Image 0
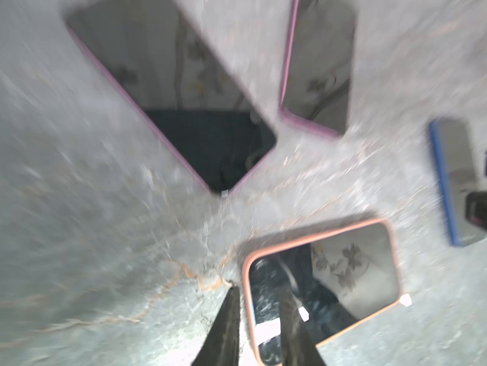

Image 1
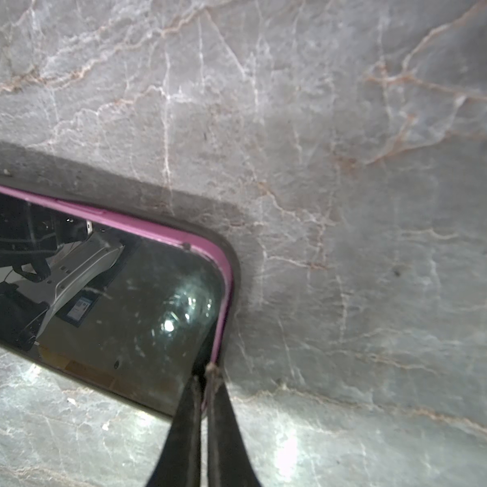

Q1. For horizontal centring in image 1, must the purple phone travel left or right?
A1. right

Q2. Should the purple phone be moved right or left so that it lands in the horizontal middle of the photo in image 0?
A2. left

